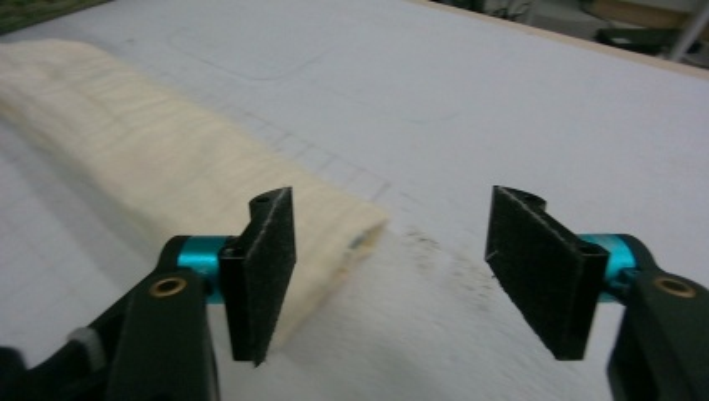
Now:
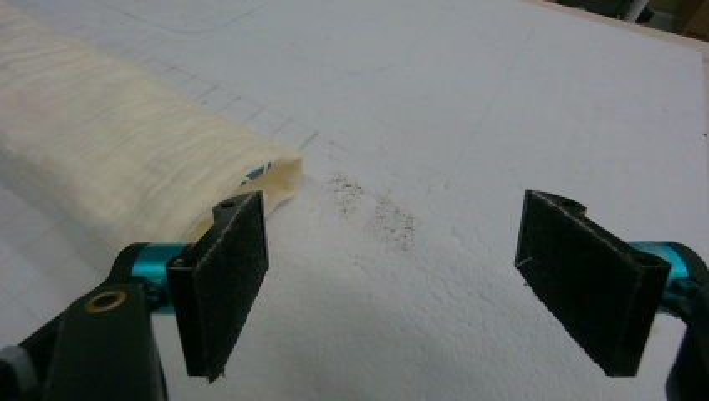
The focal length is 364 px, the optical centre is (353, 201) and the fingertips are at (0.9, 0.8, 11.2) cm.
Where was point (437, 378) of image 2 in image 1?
out of view
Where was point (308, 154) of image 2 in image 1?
[382, 206]
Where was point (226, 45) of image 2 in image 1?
[296, 92]
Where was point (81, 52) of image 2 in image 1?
[178, 103]
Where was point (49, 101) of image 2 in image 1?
[158, 156]
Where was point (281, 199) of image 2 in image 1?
[362, 253]
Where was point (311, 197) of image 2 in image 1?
[389, 251]
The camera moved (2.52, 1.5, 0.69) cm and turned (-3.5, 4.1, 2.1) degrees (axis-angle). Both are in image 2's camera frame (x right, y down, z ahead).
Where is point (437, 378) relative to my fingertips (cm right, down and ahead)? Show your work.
Match in image 1: out of view, so can't triangulate
Depth ≈ 12.6 cm
Right of the camera = (x - centre x) * depth / focal length = (437 - 353) * 12.6 / 364 = 2.9 cm
Down from the camera = (y - centre y) * depth / focal length = (378 - 201) * 12.6 / 364 = 6.1 cm
From the fingertips = (right, down, depth) - fingertips = (2.9, 6.1, 12.6) - (0.9, 0.8, 11.2) = (2.0, 5.3, 1.4) cm
Would closing now pinch that exact spot? no
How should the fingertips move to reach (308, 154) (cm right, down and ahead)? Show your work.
Match in image 1: (382, 206)
Lens distortion: small
Corrected for the turn = (382, 206) rotated by (3.5, -4.1, -2.1) degrees = (356, 183)
Disparity in x = 356 - 308 = 48 px
Pixels from centre = 356 - 353 = 3 px
Depth = (focal length * move right - pixels from centre * move ahead) / disparity = (364 * 2.52 - 3 * 0.69) / 48 = (917.28 - 2.07) / 48 = 915.21 / 48 = 19.1 cm
Right of the camera = (x - centre x) * depth / focal length = (308 - 353) * 19.1 / 364 = -2.4 cm
Down from the camera = (y - centre y) * depth / focal length = (154 - 201) * 19.1 / 364 = -2.5 cm
From the fingertips = (right, down, depth) - fingertips = (-2.4, -2.5, 19.1) - (0.9, 0.8, 11.2) = (-3.3, -3.3, 7.9) cm
Would closing now pinch that exact spot? no
